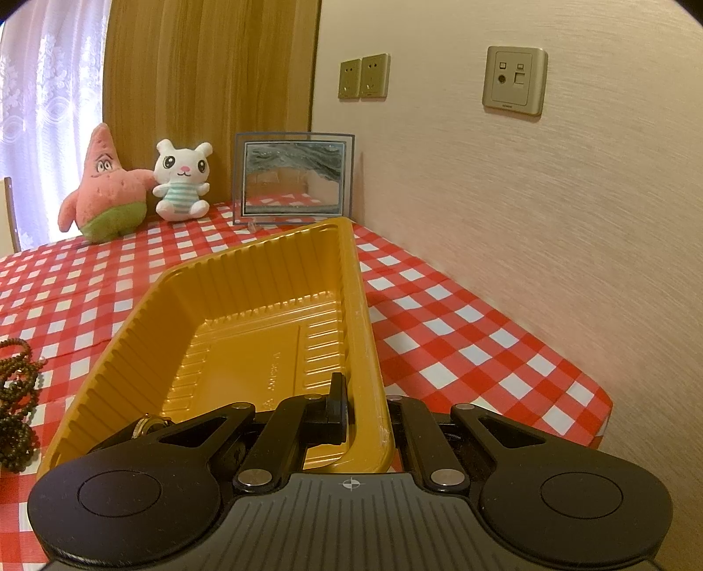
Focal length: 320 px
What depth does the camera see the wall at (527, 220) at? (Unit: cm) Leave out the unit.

33.0

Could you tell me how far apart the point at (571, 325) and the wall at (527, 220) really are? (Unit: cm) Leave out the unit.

12.9

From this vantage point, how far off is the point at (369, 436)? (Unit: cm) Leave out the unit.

9.3

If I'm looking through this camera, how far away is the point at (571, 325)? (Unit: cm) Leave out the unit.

30.5

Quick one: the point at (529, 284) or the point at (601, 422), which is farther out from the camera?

point at (529, 284)

